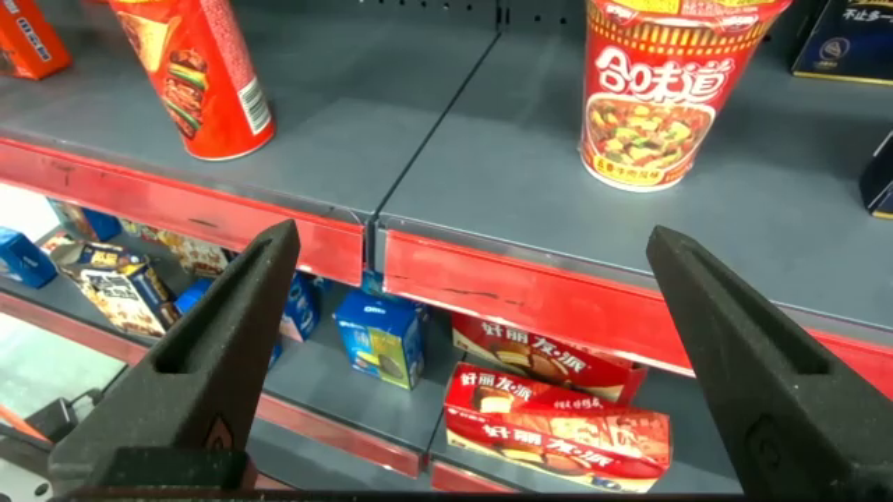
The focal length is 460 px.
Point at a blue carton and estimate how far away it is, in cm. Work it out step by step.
Pixel: (377, 321)
Edge pixels: (336, 320), (421, 351)
Apparent size = √((421 - 336)² + (351 - 320)²) = 90 px
Physical size ≈ 12.9 cm
Depth = focal length · physical size / apparent size = 460 · 12.9 / 90 = 65.9 cm
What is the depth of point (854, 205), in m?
0.273
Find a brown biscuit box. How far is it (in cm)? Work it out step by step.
Pixel: (532, 354)
Edge pixels: (454, 332), (638, 386)
Apparent size = √((638 - 454)² + (386 - 332)²) = 192 px
Physical size ≈ 26.2 cm
Depth = focal length · physical size / apparent size = 460 · 26.2 / 192 = 62.8 cm
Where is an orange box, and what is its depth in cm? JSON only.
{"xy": [35, 56], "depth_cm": 43.2}
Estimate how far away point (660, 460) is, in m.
0.484
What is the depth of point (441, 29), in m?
0.486
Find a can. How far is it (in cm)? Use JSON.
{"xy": [184, 35], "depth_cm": 27.1}
